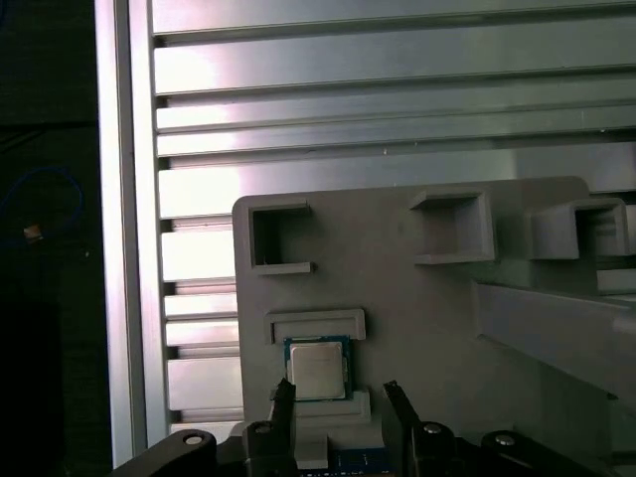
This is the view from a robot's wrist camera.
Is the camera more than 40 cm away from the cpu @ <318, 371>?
no
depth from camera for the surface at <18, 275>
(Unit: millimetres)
1119 mm
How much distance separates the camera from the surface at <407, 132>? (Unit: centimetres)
24.8 cm
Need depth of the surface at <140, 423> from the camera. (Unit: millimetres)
245 mm
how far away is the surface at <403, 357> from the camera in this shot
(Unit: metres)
0.236 m
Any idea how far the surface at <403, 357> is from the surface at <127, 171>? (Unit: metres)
0.208 m
